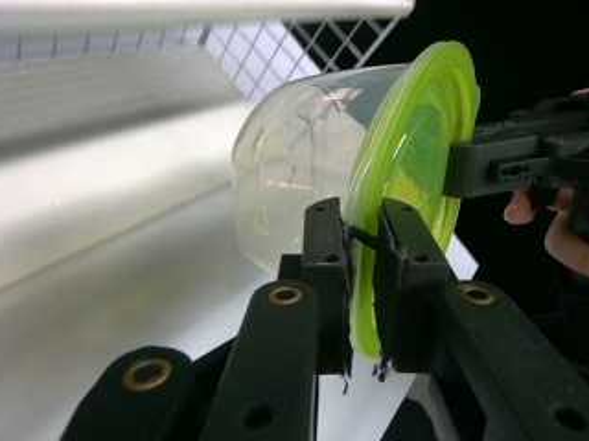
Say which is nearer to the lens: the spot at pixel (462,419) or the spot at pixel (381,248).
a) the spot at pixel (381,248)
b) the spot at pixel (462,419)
b) the spot at pixel (462,419)

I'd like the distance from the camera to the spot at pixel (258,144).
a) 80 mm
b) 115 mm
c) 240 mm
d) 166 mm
d) 166 mm

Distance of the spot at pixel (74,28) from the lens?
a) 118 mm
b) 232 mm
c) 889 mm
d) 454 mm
a) 118 mm

